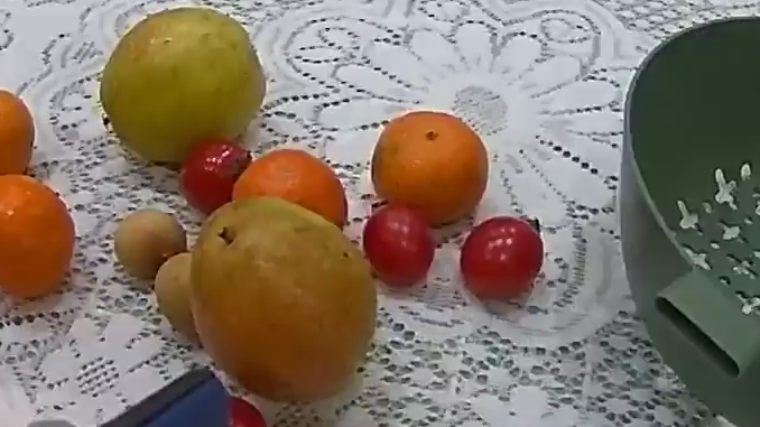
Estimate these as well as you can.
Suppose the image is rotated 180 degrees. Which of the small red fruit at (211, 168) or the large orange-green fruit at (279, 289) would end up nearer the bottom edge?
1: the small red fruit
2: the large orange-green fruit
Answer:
1
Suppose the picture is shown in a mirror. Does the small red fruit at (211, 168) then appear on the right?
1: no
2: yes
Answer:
2
